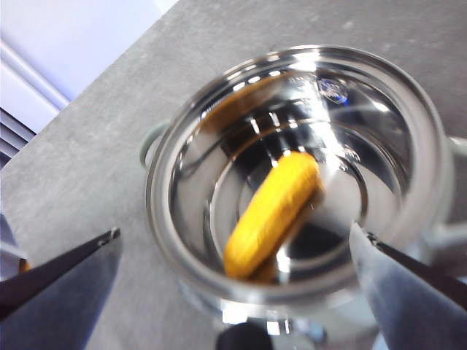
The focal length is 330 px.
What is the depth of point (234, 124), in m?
0.36
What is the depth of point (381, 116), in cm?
27.3
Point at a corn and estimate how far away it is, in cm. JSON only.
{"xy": [290, 182], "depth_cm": 29.3}
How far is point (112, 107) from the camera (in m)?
0.63
